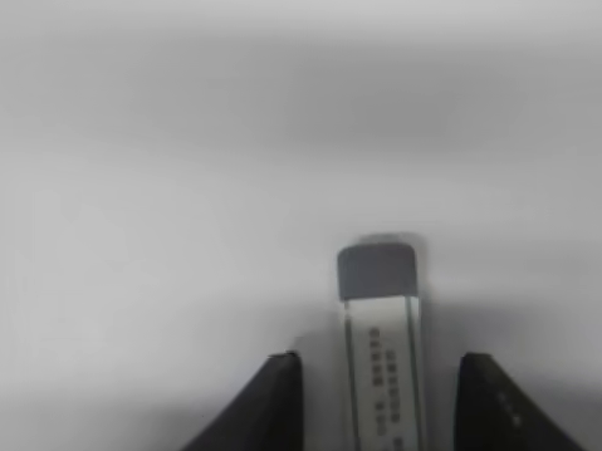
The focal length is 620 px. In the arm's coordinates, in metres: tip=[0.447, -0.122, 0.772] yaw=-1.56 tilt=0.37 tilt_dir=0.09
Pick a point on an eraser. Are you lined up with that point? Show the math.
Eraser: pixel (383, 395)
Spot straight below the gripper: (375, 396)
Gap right in the picture ~ 0.001 m
Gap up in the picture ~ 0.001 m
Picture right, in the arm's axes = (cos(yaw), sin(yaw)) = (cos(-1.56), sin(-1.56)) = (0.011, -1.000)
Picture up, in the arm's axes = (-sin(yaw), cos(yaw)) = (1.000, 0.011)
Move = gap right * picture right + gap up * picture up = 0.001 * (0.011, -1.000) + 0.001 * (1.000, 0.011) = (0.001, -0.001) m
Goal = tip + move = (0.447, -0.122) + (0.001, -0.001) = (0.448, -0.123) m
Length of the move = sqrt(0.001**2 + (-0.001)**2) = 0.001 m
Lined up (within 0.02 m)? 0.001 < 0.02, so yes
